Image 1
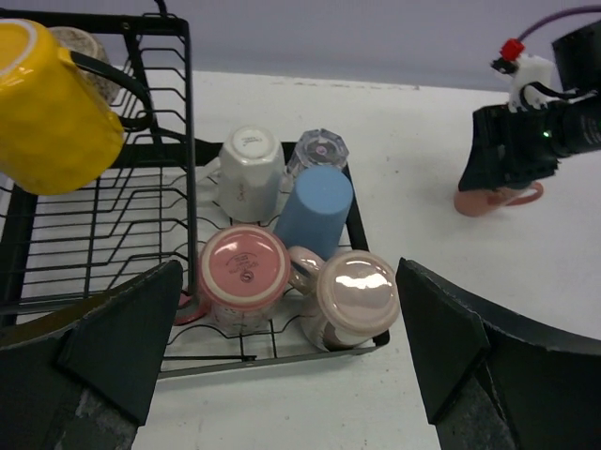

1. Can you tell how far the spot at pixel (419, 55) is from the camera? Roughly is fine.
about 0.68 m
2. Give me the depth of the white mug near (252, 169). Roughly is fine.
about 0.40 m
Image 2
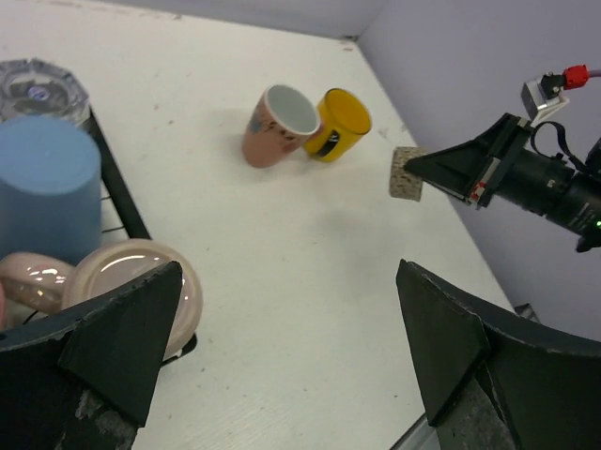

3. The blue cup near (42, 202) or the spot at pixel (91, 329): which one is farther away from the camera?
the blue cup near (42, 202)
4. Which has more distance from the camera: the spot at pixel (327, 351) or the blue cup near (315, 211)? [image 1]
the spot at pixel (327, 351)
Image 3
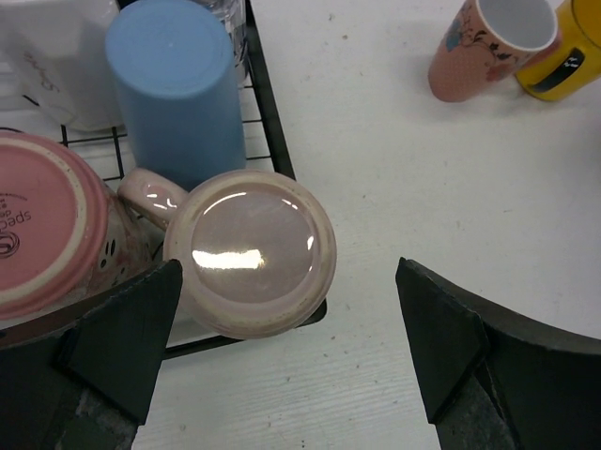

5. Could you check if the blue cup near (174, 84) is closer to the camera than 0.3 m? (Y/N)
Y
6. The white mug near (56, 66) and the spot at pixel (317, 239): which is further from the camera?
the white mug near (56, 66)
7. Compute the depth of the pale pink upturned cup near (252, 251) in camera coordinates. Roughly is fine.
about 0.17 m
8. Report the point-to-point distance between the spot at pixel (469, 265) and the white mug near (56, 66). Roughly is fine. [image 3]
about 0.36 m
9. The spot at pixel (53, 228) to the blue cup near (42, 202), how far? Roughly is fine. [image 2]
about 0.03 m
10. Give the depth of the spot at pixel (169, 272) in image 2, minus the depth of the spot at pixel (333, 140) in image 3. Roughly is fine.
-0.22 m
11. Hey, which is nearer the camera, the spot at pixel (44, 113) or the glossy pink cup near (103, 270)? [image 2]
the glossy pink cup near (103, 270)
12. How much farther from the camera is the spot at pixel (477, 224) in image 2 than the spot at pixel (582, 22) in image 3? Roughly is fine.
0.44 m
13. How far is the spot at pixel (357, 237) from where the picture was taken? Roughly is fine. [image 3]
about 0.34 m
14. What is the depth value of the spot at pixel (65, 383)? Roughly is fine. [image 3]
about 0.08 m
